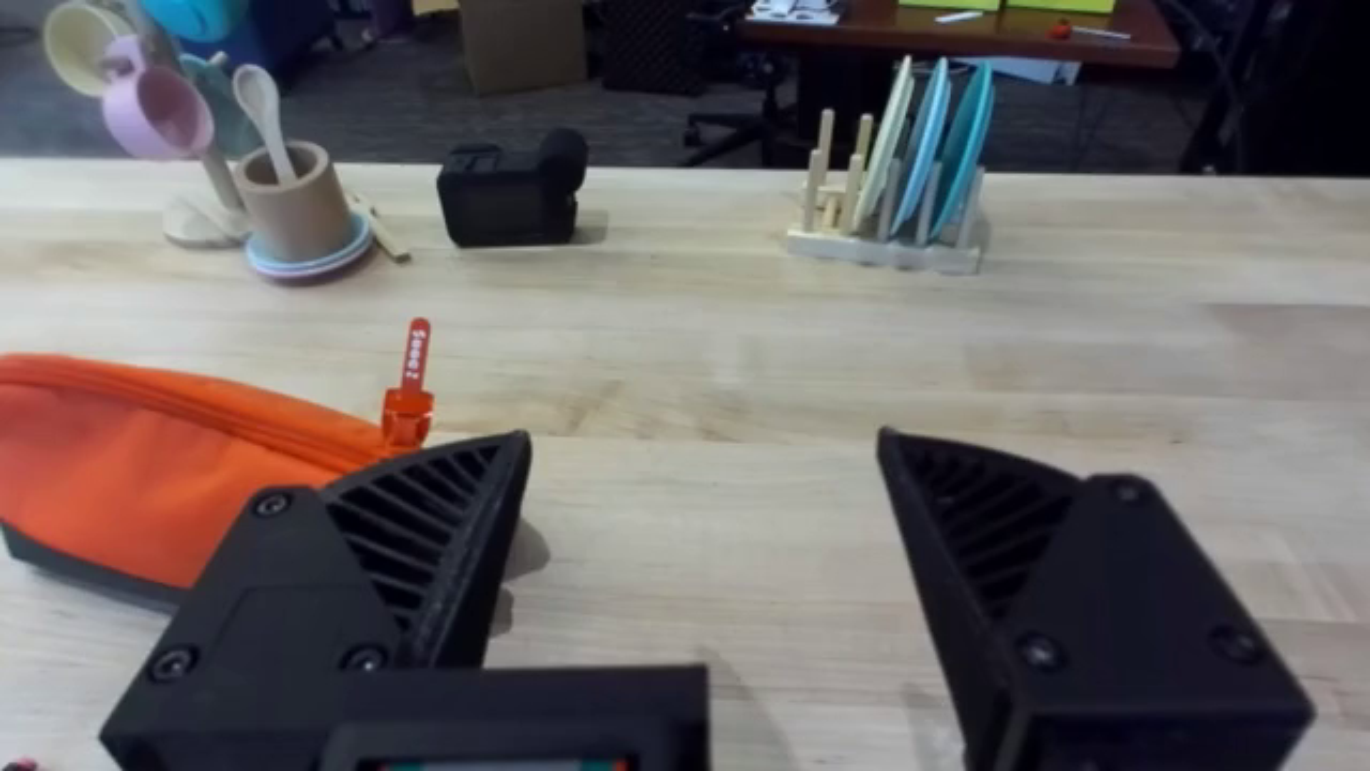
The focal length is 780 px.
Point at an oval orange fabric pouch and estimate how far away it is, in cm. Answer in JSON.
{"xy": [140, 448], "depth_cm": 29.7}
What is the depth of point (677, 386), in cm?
43.6
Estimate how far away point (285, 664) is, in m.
0.106
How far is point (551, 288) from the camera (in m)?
0.510
